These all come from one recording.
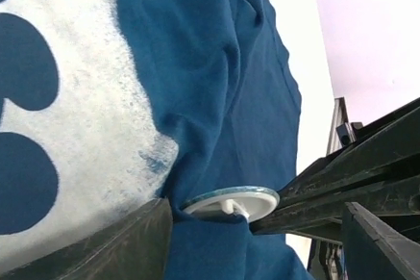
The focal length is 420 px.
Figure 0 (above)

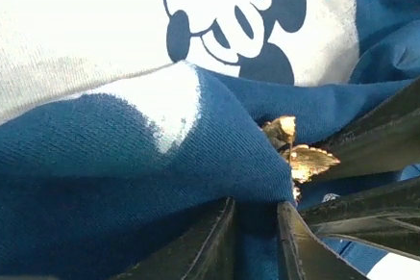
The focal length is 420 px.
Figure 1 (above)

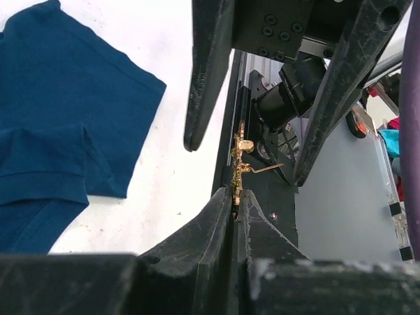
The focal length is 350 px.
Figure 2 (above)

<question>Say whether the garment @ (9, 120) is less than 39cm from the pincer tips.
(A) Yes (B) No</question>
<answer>A</answer>
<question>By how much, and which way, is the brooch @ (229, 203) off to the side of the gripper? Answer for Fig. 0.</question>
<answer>1.1cm to the left</answer>
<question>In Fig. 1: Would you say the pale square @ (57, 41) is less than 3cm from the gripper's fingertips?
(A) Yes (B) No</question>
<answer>B</answer>
